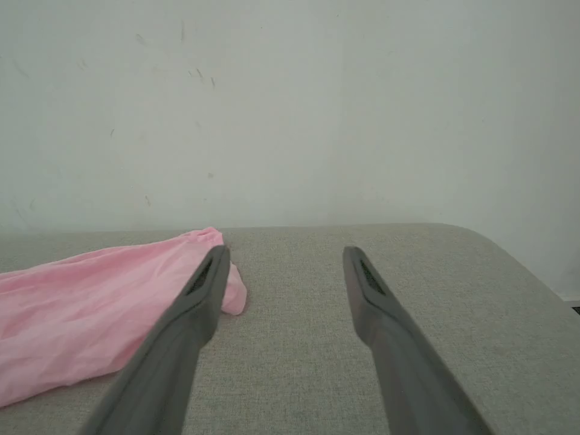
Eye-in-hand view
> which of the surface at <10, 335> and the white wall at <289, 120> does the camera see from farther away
The white wall at <289, 120>
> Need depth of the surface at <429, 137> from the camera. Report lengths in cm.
51.4 cm
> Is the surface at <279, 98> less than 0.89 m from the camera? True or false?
True
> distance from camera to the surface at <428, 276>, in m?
0.345 m
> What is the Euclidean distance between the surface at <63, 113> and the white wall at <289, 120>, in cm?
37.2 cm
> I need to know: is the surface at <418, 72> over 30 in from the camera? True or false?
False
